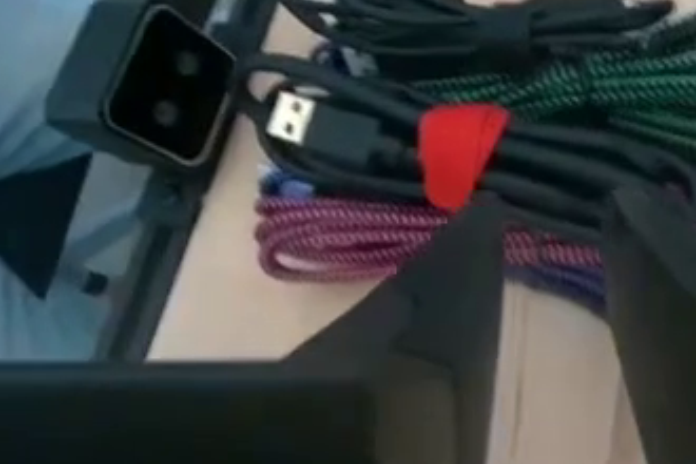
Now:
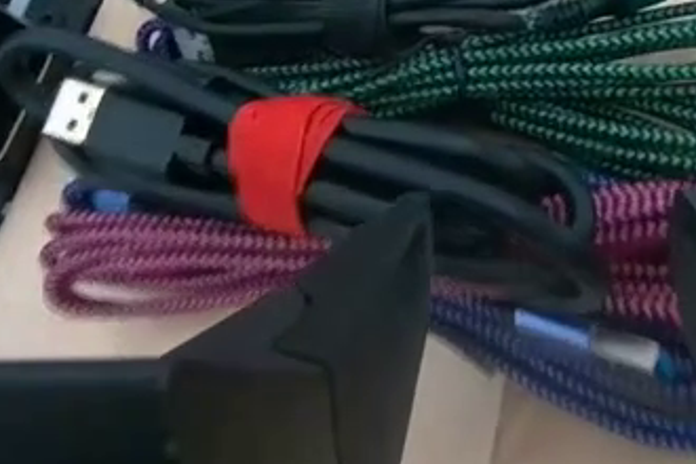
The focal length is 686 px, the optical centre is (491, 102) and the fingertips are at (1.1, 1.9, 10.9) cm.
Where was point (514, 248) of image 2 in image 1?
[650, 223]
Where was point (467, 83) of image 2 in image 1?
[592, 93]
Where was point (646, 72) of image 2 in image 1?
out of view
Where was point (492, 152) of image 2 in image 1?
[626, 148]
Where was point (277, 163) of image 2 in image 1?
[459, 157]
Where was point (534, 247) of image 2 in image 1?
[665, 222]
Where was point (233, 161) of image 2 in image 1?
[421, 156]
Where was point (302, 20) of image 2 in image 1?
[457, 43]
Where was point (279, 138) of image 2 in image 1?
[460, 137]
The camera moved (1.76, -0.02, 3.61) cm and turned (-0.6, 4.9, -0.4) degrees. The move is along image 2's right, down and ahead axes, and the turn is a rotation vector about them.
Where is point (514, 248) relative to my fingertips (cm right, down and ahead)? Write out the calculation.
Same point in image 1: (650, 223)
Lens distortion: small
Without the rotation = (650, 223) rotated by (0.6, -4.9, 0.4) degrees = (588, 215)
Disparity in x = 588 − 514 = 74 px
Pixels from centre = 588 − 491 = 97 px
Depth = (focal length × move right − pixels from centre × move ahead) / disparity = (686 × 1.76 − 97 × 3.61) / 74 = (1207.36 − 350.17) / 74 = 857.19 / 74 = 11.6 cm
Right of the camera = (x − centre x) × depth / focal length = (514 − 491) × 11.6 / 686 = 0.4 cm
Down from the camera = (y − centre y) × depth / focal length = (248 − 102) × 11.6 / 686 = 2.5 cm
Offset = (right, down, depth) − fingertips = (0.4, 2.5, 11.6) − (1.1, 1.9, 10.9) = (-0.7, 0.6, 0.7) cm
Between the fingers? yes
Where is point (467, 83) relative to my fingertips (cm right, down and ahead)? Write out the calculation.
Same point in image 1: (592, 93)
Lens distortion: small
Without the rotation = (592, 93) rotated by (0.6, -4.9, 0.4) degrees = (533, 86)
Disparity in x = 533 − 467 = 66 px
Pixels from centre = 533 − 491 = 42 px
Depth = (focal length × move right − pixels from centre × move ahead) / disparity = (686 × 1.76 − 42 × 3.61) / 66 = (1207.36 − 151.62) / 66 = 1055.74 / 66 = 16.0 cm
Right of the camera = (x − centre x) × depth / focal length = (467 − 491) × 16.0 / 686 = -0.6 cm
Down from the camera = (y − centre y) × depth / focal length = (83 − 102) × 16.0 / 686 = -0.4 cm
Offset = (right, down, depth) − fingertips = (-0.6, -0.4, 16.0) − (1.1, 1.9, 10.9) = (-1.7, -2.3, 5.1) cm
Between the fingers? no
